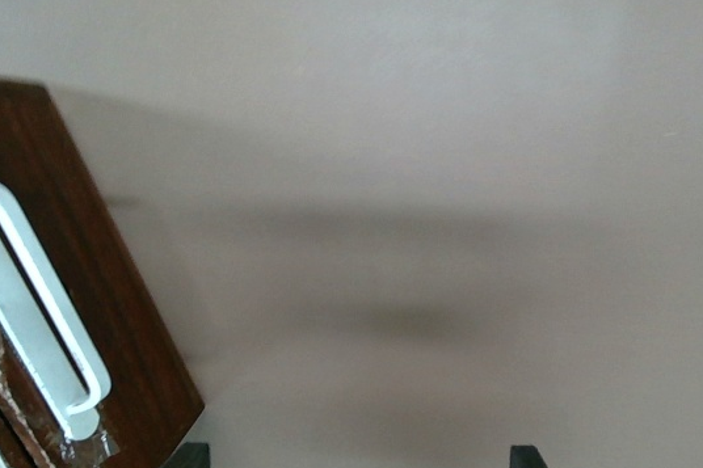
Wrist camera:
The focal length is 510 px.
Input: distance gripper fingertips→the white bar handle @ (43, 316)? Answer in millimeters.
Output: 307 mm
